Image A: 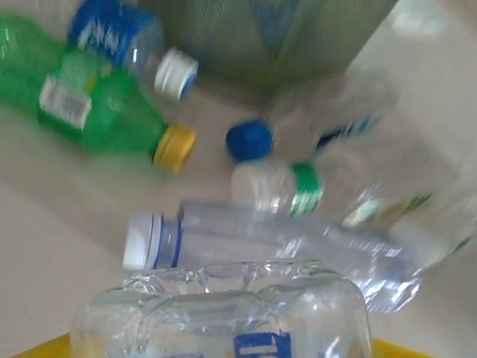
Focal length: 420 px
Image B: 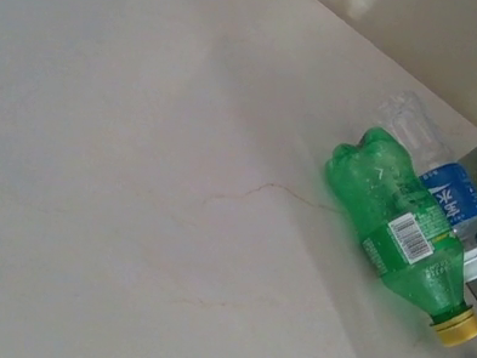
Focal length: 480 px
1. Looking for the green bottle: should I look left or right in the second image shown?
right
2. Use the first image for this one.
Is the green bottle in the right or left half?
left
